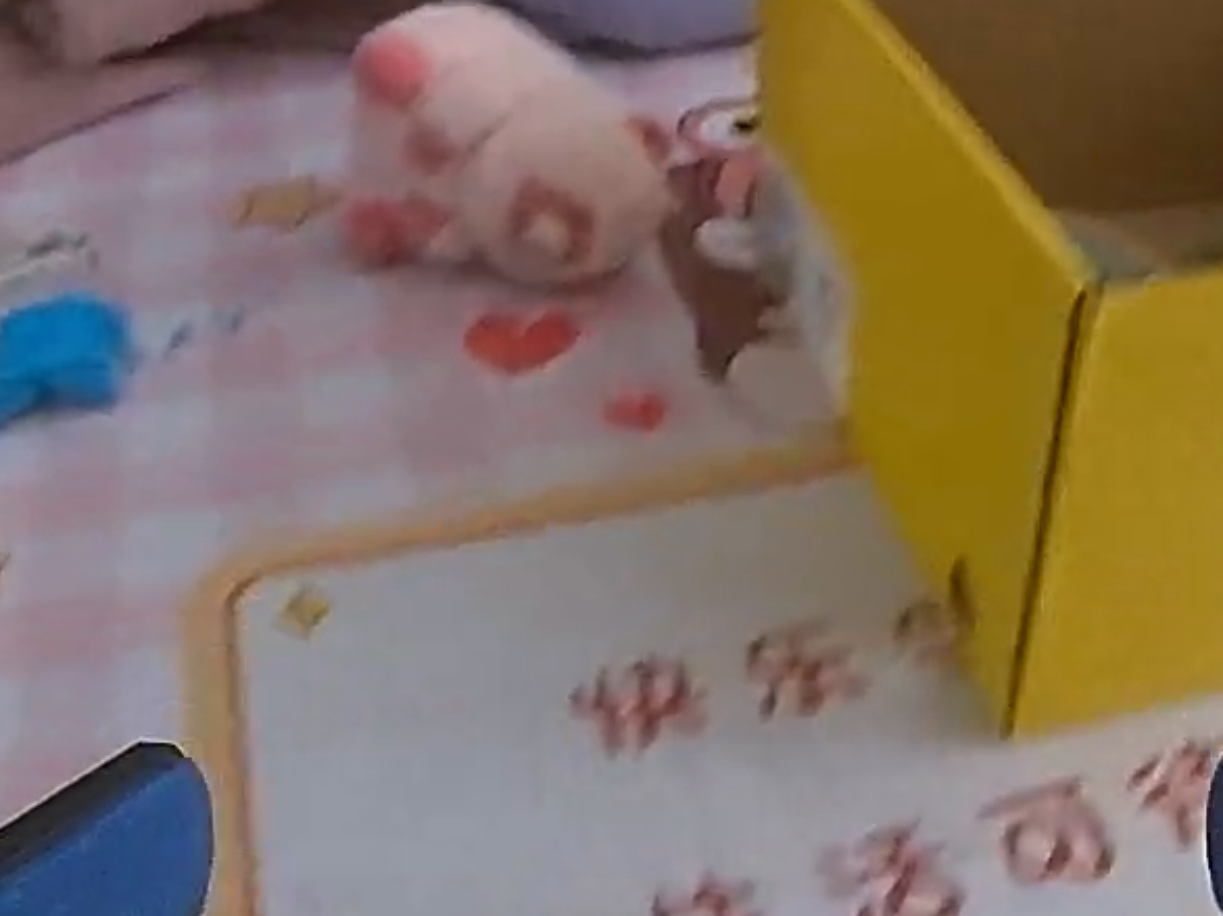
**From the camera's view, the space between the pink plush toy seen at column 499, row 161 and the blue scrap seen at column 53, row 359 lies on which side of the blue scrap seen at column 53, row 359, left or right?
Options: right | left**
right

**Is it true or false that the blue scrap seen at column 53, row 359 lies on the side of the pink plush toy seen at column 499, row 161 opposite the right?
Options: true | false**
true

